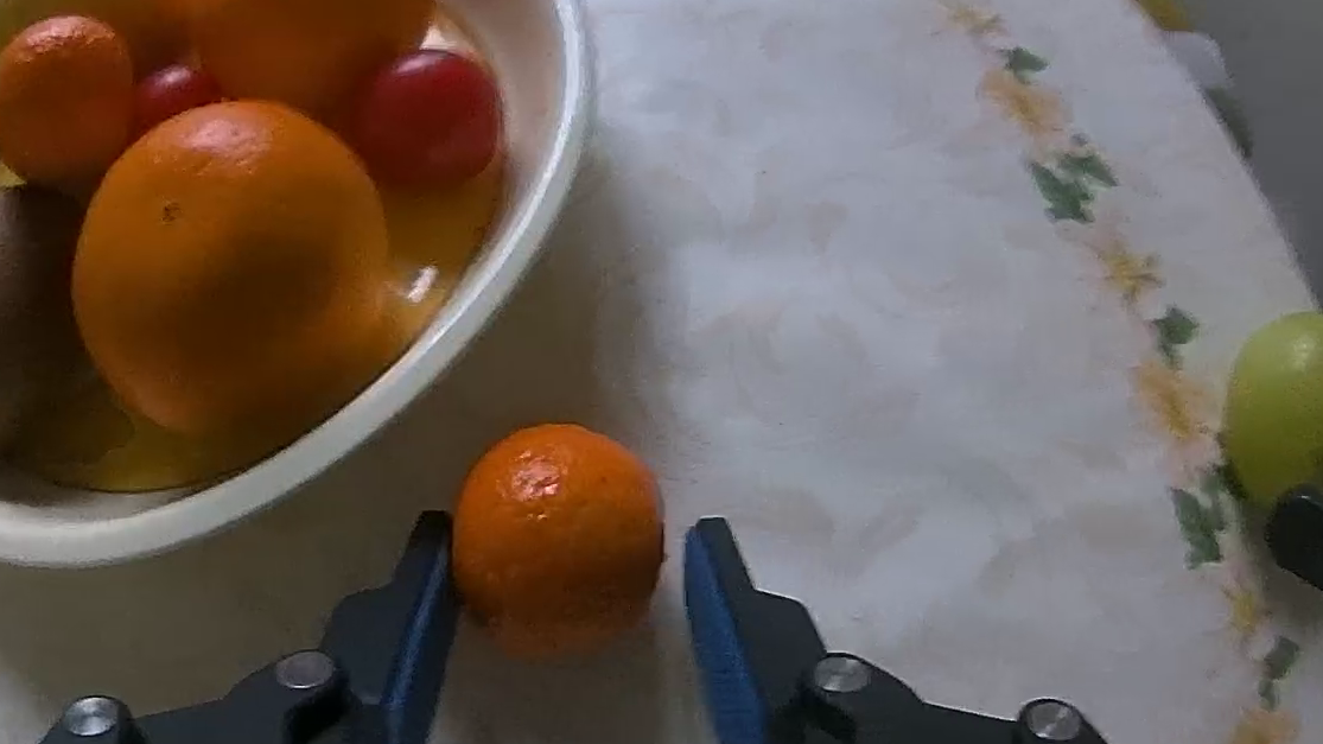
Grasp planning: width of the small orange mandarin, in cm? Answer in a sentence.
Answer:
My estimate is 3.1 cm.
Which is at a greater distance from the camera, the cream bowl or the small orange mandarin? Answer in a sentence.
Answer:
The cream bowl is the farther one.
